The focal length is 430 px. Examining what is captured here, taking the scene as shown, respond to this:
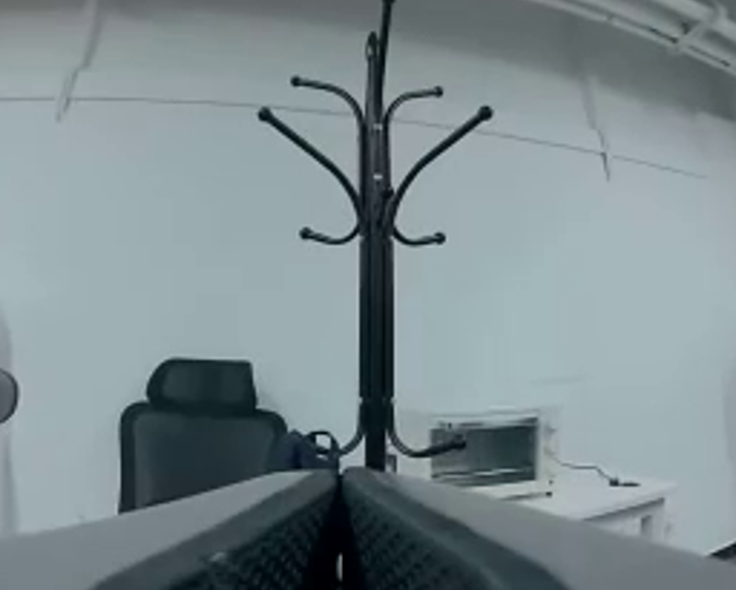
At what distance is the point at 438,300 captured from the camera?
1.729 metres

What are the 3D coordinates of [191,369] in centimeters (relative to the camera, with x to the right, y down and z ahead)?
(-58.1, 25.5, 137.1)

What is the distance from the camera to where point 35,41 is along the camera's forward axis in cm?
149.6

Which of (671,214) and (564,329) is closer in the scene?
(564,329)

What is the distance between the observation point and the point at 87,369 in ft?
4.569

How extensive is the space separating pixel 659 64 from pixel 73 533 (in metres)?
3.427

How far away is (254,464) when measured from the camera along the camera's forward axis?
50.11 inches

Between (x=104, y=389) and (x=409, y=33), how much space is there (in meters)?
2.088

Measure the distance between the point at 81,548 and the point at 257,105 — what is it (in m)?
1.883

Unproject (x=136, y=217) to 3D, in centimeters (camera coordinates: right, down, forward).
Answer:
(-88.2, -28.7, 151.1)

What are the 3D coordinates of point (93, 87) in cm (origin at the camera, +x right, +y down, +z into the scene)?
(-117.8, -87.7, 153.8)

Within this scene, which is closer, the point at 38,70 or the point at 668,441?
the point at 38,70

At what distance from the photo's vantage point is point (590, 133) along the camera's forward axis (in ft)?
6.860

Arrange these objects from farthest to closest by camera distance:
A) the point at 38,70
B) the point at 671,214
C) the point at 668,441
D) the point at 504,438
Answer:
the point at 671,214 > the point at 668,441 > the point at 38,70 > the point at 504,438

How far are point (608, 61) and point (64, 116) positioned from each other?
2923mm

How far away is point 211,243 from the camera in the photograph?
1.563 meters

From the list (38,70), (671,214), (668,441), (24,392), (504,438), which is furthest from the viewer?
(671,214)

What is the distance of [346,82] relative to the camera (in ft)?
5.933

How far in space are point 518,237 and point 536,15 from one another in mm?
1441

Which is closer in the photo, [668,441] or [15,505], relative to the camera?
[15,505]

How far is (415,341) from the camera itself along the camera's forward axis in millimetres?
1681

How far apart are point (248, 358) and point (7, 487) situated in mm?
1053

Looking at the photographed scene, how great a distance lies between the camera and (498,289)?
179.7cm
